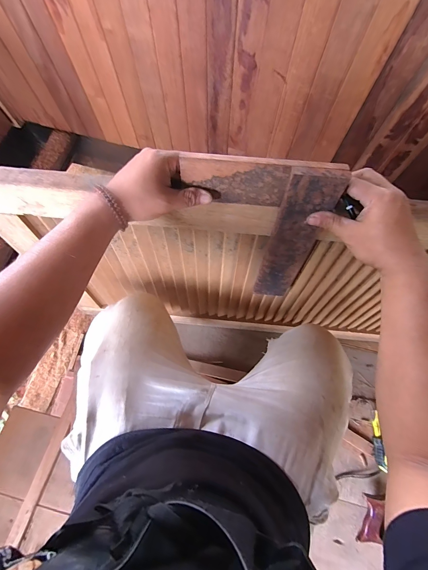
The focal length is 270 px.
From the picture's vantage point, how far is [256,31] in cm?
58.1

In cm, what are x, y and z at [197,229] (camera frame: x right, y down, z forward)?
(-2.5, -8.7, 42.8)

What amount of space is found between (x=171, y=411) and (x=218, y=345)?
0.353 meters

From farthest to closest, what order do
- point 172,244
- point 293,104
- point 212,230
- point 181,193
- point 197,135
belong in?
point 197,135
point 293,104
point 172,244
point 212,230
point 181,193

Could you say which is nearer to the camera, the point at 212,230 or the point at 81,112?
the point at 212,230

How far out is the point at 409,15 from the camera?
0.496m

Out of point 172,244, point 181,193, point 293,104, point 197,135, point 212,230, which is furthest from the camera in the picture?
point 197,135

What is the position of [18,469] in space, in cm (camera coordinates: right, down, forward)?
(-48.9, 46.3, 68.6)

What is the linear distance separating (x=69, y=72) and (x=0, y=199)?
65.3 centimetres

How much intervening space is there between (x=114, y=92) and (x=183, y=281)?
25.85 inches

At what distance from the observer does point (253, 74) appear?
66.4cm

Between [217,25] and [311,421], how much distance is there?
0.803m

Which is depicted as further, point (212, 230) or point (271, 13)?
point (271, 13)

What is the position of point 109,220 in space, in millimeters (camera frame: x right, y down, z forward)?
(-118, -73, 308)

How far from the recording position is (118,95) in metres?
0.831

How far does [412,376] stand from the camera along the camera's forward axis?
0.953ft

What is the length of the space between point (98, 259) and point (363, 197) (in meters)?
0.318

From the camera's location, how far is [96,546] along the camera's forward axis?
0.211 meters

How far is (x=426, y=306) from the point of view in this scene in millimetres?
287

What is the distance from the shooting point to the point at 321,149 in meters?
0.804

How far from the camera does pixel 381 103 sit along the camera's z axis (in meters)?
0.638

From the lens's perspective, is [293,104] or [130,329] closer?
[130,329]

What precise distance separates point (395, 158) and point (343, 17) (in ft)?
1.260
